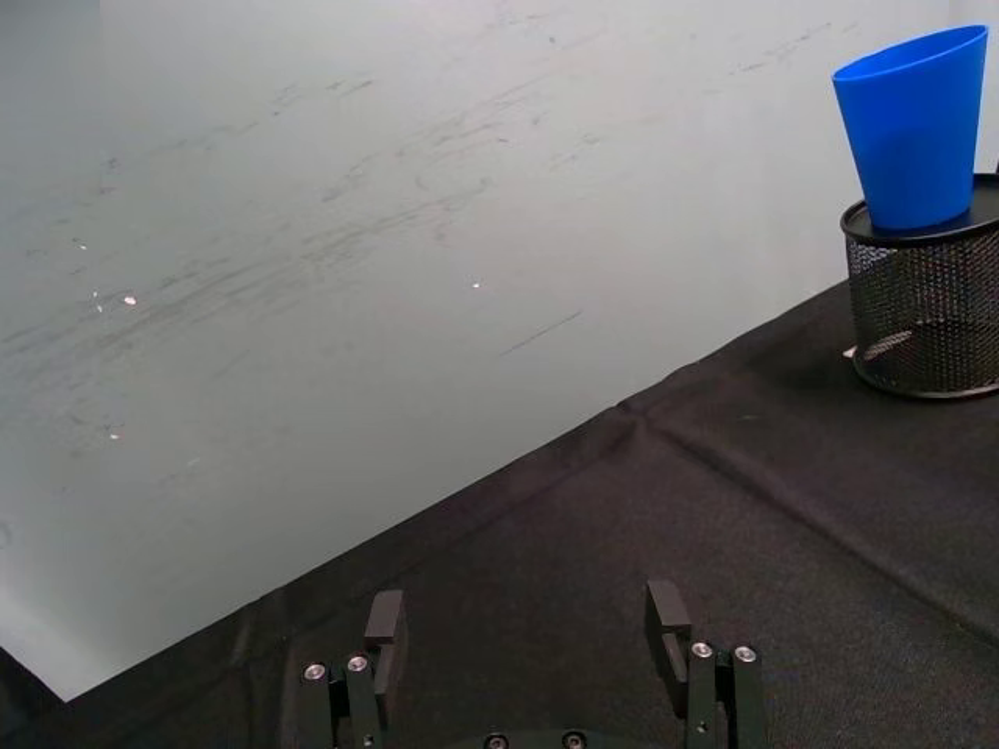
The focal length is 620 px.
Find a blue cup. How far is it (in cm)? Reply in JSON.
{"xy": [910, 97], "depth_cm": 27.9}
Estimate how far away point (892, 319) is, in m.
0.336
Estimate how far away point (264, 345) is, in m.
0.638
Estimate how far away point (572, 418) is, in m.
0.798
